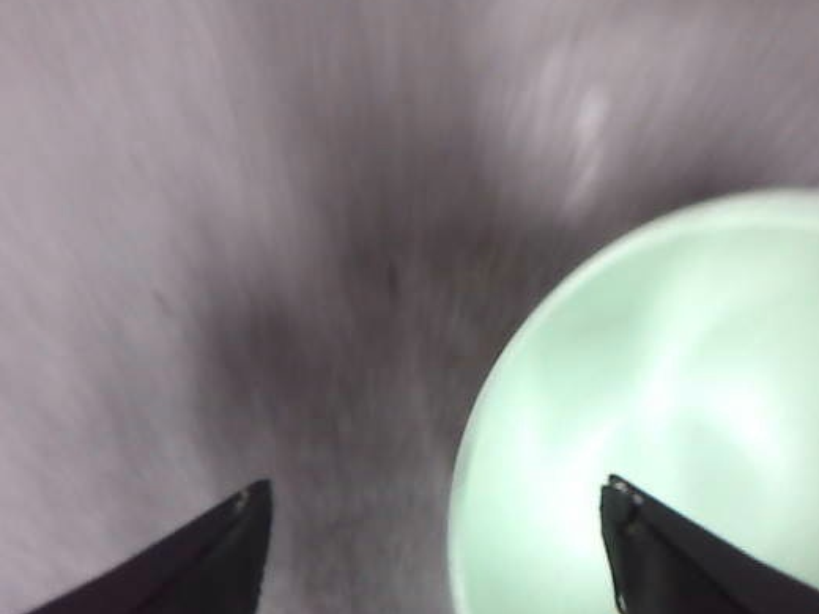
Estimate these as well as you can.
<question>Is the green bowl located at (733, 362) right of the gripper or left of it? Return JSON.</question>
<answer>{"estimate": "right"}</answer>
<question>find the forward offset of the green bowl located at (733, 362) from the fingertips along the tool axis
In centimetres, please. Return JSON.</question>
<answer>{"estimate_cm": 8.6}</answer>
